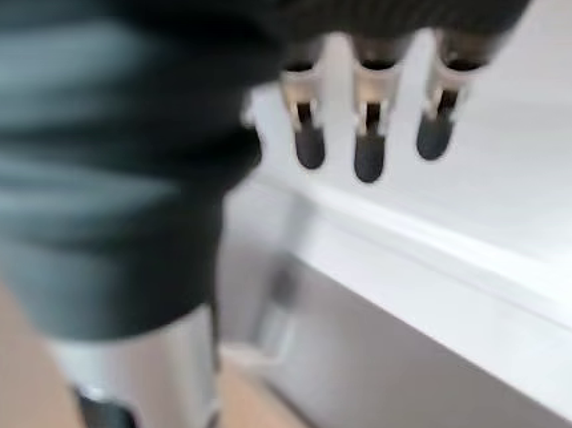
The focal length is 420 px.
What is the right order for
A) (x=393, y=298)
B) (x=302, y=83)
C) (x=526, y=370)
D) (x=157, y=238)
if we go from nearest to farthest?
1. (x=157, y=238)
2. (x=302, y=83)
3. (x=526, y=370)
4. (x=393, y=298)

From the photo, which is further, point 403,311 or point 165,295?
point 403,311

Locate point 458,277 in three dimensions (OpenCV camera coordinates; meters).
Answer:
(0.299, 0.109, 0.702)

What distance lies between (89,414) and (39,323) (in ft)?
0.070

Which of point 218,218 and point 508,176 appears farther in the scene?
point 508,176

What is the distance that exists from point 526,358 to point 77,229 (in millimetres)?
696

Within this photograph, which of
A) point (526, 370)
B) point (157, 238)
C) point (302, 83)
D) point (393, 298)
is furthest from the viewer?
point (393, 298)

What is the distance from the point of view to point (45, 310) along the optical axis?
0.067 metres

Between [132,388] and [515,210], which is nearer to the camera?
[132,388]

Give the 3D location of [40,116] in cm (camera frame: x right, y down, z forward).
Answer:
(-2.9, -1.1, 5.4)

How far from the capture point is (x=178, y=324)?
0.074 m

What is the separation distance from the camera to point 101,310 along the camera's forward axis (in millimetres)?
67

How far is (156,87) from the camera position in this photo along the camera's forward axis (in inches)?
2.17

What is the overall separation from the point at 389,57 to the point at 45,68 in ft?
0.373

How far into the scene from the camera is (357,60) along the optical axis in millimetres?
150

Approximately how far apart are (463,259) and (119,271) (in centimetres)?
72.2

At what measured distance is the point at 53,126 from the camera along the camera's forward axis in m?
0.055

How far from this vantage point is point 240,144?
0.067 meters

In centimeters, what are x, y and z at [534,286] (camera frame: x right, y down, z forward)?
(37.7, 10.9, 60.8)

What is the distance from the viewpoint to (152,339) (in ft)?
0.235

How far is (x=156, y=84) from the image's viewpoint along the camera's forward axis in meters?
0.055

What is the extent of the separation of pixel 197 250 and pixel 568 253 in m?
0.669
